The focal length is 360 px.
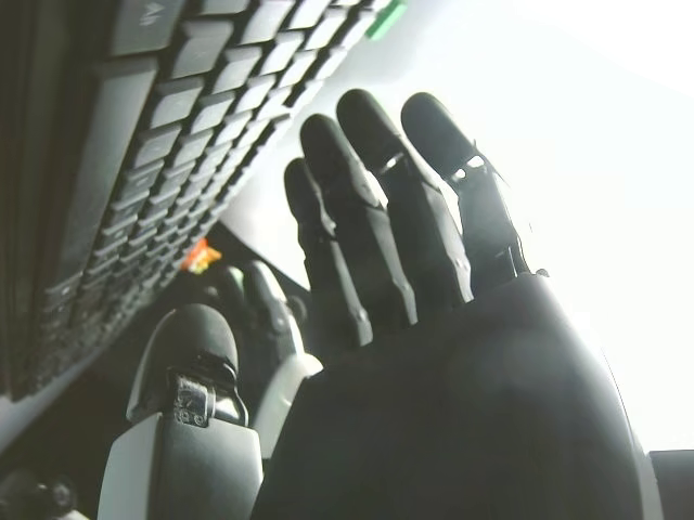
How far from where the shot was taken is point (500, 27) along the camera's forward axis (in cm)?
32.9

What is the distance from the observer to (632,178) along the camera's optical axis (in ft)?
1.245

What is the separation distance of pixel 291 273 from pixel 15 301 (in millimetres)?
435

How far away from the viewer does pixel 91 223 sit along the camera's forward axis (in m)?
0.130

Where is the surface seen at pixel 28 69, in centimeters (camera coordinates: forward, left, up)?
(6.8, 6.7, 4.1)

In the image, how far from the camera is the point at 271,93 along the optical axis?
0.154 m

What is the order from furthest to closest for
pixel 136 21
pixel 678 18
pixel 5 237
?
pixel 678 18 > pixel 5 237 > pixel 136 21

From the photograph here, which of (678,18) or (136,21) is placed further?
(678,18)

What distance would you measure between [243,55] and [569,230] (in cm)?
42.3

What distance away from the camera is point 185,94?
0.348 feet

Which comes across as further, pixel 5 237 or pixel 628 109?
pixel 628 109

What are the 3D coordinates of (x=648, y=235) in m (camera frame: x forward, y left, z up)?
(0.413, -0.324, 0.048)

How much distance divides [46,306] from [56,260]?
1.91 inches

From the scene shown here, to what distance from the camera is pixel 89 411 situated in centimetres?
67.2

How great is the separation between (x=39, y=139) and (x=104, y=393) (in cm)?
78.4

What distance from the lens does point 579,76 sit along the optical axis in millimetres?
338

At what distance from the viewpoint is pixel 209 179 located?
0.185m

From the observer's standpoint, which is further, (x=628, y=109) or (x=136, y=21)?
(x=628, y=109)

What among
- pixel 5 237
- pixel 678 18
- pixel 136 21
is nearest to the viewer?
pixel 136 21

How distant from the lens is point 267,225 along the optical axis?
53.3 cm

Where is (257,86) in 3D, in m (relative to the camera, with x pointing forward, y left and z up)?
(0.134, 0.043, 0.072)

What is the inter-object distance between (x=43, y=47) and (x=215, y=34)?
40 mm

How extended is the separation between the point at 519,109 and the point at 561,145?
0.059 meters
